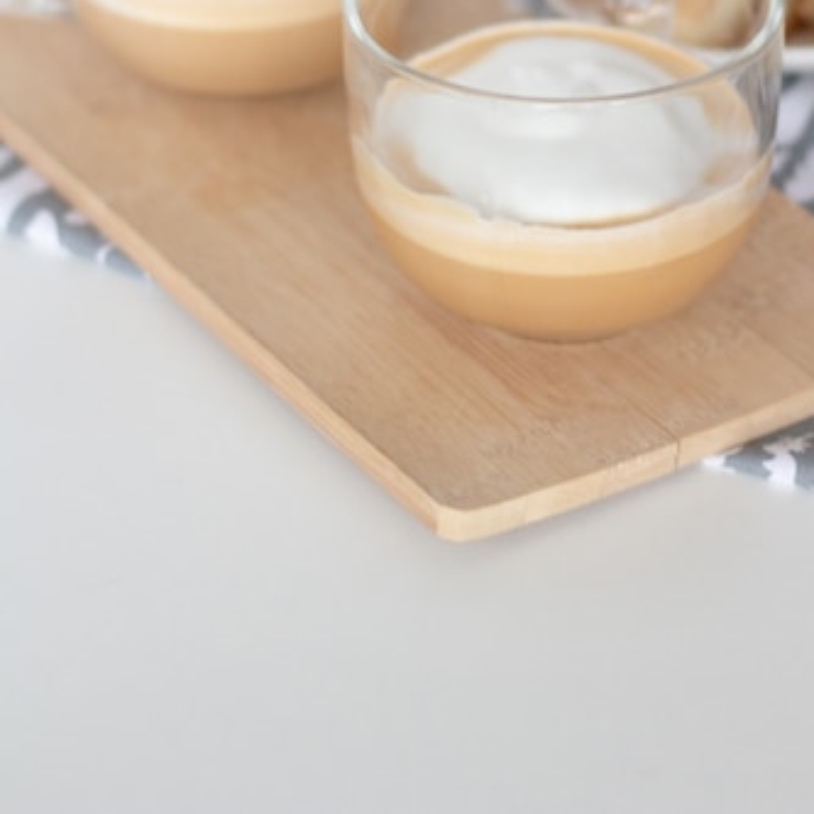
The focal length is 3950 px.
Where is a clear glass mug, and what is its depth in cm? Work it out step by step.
Position in the image: (565, 111)
Opposite edges: (355, 140), (781, 77)
Size in the image = sqrt((781 - 355)^2 + (140 - 77)^2) = 431 px
Real size ≈ 10.9 cm
Depth = focal length * real size / size in the image = 3950 * 10.9 / 431 = 99.9 cm
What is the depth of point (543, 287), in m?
0.984
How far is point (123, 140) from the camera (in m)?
1.104
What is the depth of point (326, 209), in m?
1.070
